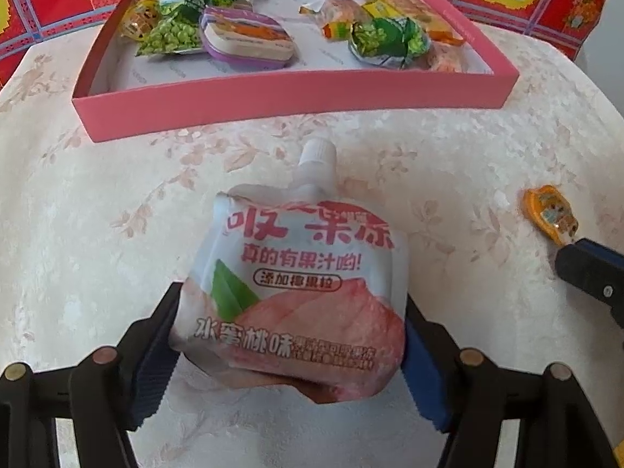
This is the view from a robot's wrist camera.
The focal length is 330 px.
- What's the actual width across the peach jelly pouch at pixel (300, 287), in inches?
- 2.6 inches
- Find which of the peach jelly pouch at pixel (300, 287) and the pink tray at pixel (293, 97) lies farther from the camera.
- The pink tray
